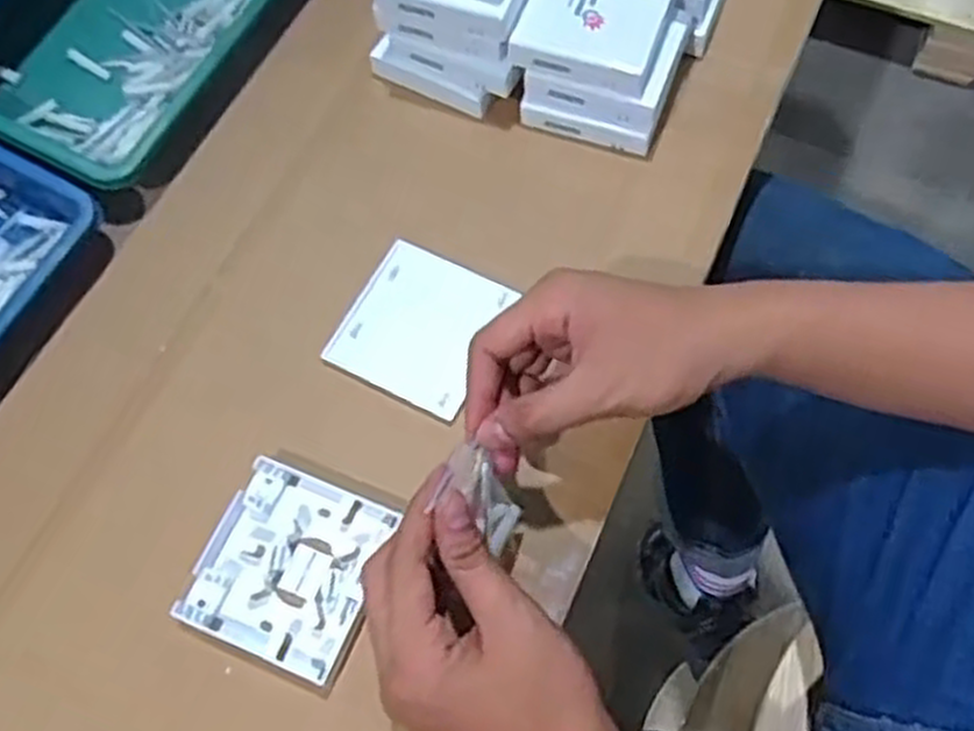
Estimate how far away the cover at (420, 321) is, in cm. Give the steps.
Endpoints: (453, 261), (383, 394)
Physical span ≈ 8.7 cm
Apparent span = √((453 - 383)² + (394 - 261)²) = 150 px
Focal length ≈ 890 px
Depth = focal length · physical span / apparent span = 890 · 8.7 / 150 = 51.6 cm
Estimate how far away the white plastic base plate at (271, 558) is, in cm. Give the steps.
Endpoints: (329, 482), (248, 656)
Physical span ≈ 9.8 cm
Apparent span = √((329 - 248)² + (656 - 482)²) = 192 px
Depth = focal length · physical span / apparent span = 890 · 9.8 / 192 = 45.4 cm
